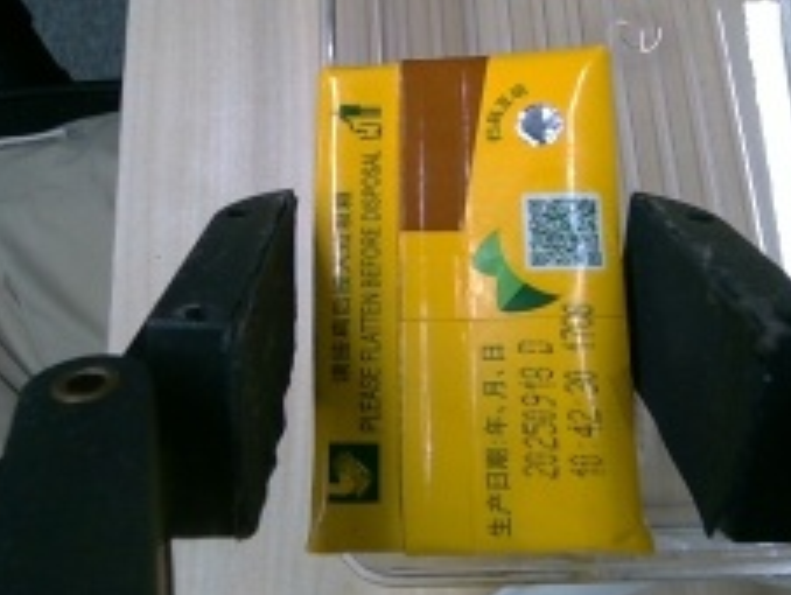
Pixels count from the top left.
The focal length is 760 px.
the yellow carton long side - 6cm
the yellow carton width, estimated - 3cm
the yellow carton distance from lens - 8cm
